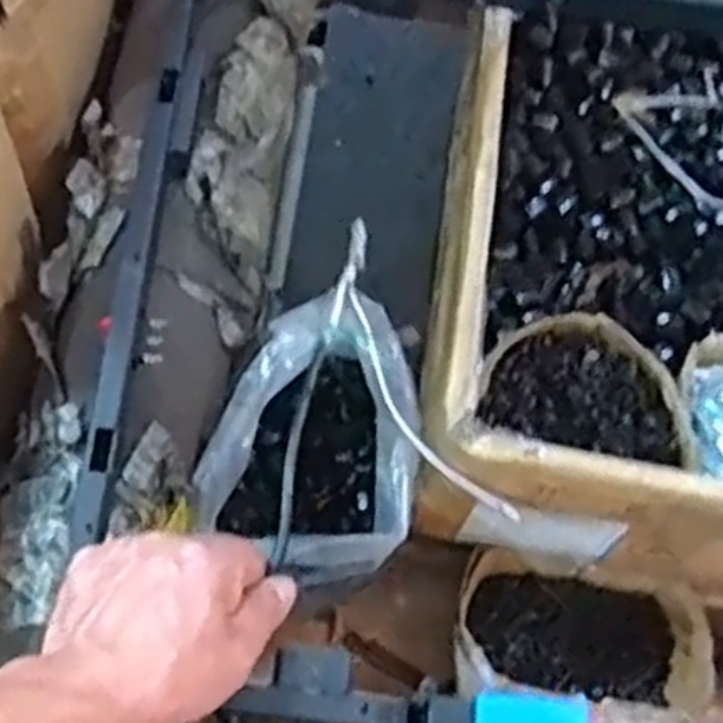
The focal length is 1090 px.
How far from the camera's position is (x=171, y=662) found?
0.478 meters

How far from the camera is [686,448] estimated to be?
75.6cm

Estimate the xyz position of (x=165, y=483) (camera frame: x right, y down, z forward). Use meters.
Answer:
(-0.114, 0.071, 0.619)

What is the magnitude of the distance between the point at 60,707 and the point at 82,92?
439 mm

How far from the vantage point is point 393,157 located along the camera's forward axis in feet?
3.076

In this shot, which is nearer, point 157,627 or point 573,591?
point 157,627

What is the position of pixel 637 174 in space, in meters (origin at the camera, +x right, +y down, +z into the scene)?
(0.223, -0.149, 0.928)

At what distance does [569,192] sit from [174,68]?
0.377 m

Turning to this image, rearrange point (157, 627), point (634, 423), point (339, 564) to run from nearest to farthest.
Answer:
point (157, 627)
point (339, 564)
point (634, 423)

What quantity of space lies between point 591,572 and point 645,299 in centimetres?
23.0

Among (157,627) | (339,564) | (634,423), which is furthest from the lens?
(634,423)

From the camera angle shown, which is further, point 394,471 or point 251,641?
point 394,471

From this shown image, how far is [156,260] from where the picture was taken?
2.133ft

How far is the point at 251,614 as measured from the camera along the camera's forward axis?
529mm

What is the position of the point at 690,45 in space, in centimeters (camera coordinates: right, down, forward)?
(27.1, -25.9, 96.3)

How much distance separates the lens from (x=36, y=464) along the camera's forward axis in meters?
0.605

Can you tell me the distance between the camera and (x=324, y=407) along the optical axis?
29.71 inches

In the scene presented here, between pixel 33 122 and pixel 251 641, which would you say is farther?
pixel 33 122

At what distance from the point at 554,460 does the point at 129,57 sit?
384 millimetres

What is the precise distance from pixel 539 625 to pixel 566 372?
0.180 metres

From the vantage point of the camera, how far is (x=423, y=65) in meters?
0.955

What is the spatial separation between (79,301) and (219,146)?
5.27 inches

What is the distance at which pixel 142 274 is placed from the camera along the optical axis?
62.1cm
